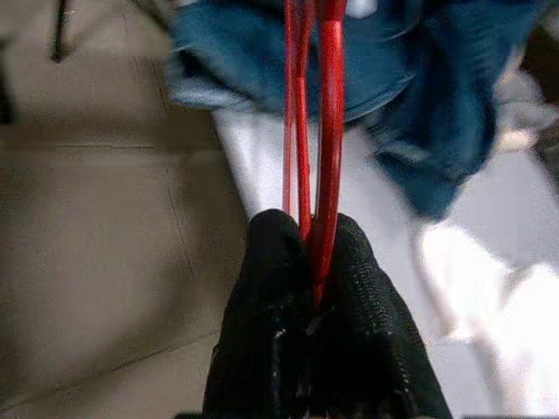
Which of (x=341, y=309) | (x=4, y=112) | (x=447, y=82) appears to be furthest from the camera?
(x=4, y=112)

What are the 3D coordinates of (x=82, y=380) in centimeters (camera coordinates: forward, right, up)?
(78.0, -43.8, -37.7)

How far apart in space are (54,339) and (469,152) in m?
0.886

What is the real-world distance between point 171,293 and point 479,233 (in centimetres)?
73.4

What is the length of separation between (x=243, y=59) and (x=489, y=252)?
1.027ft

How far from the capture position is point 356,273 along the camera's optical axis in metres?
0.064

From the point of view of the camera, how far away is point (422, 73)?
0.993ft

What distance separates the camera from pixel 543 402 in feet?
0.987

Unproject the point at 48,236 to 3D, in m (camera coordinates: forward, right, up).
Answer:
(0.813, -0.537, -0.061)

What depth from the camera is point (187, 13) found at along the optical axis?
0.242m

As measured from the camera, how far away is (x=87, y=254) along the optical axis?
2.742 ft

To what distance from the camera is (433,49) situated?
289 mm

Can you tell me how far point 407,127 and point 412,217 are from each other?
8.3 centimetres

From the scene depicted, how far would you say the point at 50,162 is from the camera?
0.859 m

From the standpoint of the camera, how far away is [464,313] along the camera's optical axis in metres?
0.302

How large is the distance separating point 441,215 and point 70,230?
0.821m

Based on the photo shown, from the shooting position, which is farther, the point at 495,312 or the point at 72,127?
the point at 72,127

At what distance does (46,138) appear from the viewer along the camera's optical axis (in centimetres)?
87.6

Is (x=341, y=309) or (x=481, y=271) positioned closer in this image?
(x=341, y=309)

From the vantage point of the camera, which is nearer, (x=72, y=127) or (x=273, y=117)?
(x=273, y=117)

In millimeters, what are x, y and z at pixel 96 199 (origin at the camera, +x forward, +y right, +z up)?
(883, -462, 25)

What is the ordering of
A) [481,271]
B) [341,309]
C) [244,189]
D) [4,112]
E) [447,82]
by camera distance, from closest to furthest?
[341,309] < [244,189] < [447,82] < [481,271] < [4,112]

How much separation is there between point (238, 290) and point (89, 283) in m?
0.890
